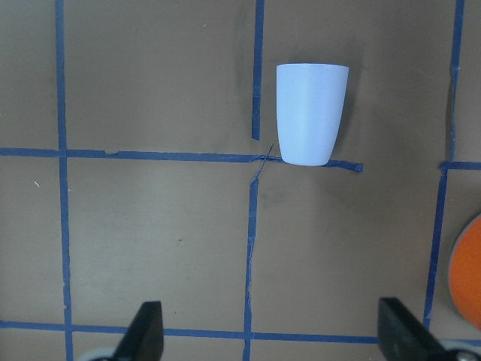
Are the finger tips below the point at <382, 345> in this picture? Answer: no
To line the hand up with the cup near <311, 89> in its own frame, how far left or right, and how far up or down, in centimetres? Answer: right: 5.8 centimetres / up: 13.1 centimetres
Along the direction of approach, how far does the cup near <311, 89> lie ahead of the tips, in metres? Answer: 0.215 metres
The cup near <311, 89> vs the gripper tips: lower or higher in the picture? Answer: higher
